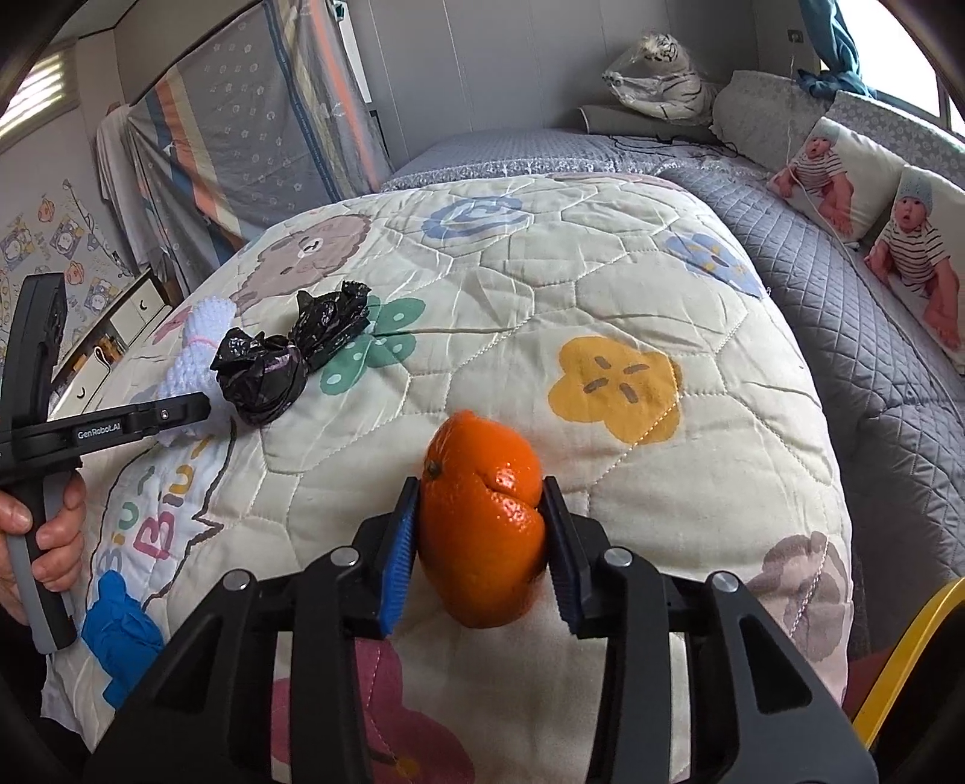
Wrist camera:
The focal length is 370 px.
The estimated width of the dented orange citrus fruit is 0.035 m.
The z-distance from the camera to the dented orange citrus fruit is 0.091 m.
